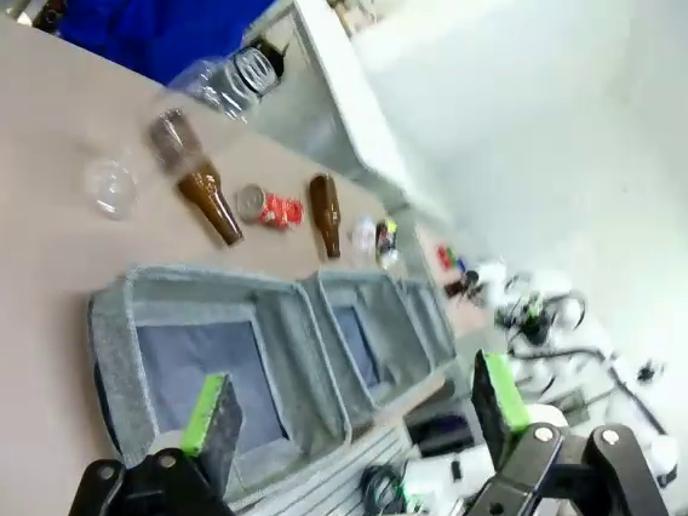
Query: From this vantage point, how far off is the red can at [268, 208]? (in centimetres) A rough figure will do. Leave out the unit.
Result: 65
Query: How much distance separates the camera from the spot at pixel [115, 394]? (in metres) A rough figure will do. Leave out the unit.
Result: 0.31
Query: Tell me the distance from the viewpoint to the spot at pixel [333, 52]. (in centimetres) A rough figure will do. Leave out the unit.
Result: 168
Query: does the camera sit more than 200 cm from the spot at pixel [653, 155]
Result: yes
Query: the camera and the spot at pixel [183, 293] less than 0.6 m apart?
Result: yes
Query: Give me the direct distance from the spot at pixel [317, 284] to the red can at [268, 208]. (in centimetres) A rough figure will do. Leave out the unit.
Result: 15
